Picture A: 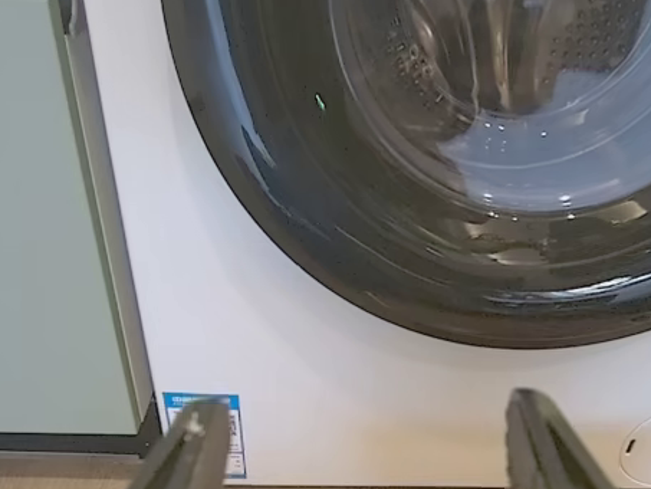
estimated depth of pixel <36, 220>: 547 mm
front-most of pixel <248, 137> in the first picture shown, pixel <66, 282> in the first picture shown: pixel <248, 137> in the first picture shown
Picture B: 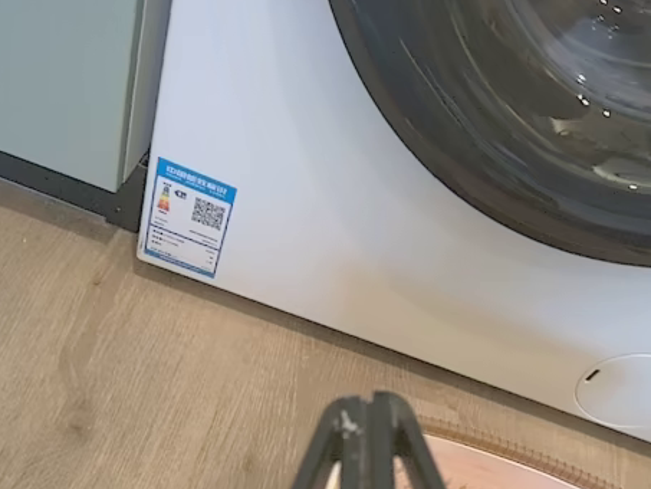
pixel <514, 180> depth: 495 mm
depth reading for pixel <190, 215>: 628 mm
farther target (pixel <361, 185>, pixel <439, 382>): pixel <439, 382>
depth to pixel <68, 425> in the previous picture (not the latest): 666 mm
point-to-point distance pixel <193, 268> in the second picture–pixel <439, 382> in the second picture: 267 mm
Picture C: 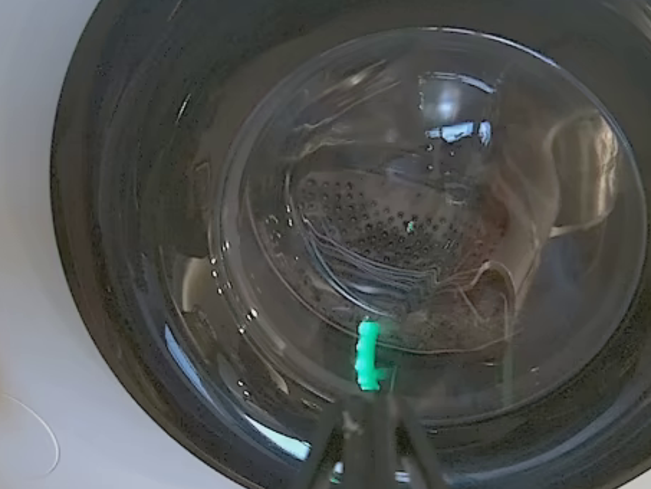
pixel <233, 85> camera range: 445 mm
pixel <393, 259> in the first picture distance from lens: 510 mm
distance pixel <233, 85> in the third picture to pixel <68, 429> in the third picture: 357 mm
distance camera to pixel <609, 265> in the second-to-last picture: 558 mm
